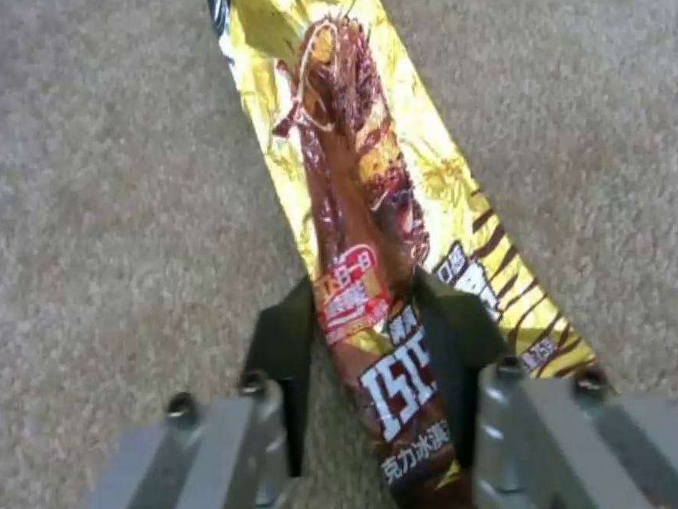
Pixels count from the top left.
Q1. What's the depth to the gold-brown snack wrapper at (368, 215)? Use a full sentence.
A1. From where the picture was taken, the gold-brown snack wrapper at (368, 215) is about 5.1 in away.

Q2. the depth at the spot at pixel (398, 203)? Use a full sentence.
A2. The depth of the spot at pixel (398, 203) is 5.2 in.

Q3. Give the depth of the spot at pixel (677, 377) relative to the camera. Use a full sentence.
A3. Measured from the camera, the spot at pixel (677, 377) is 4.6 in away.

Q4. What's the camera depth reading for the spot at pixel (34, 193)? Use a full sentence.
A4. The spot at pixel (34, 193) lies at roughly 5.8 in from the camera.

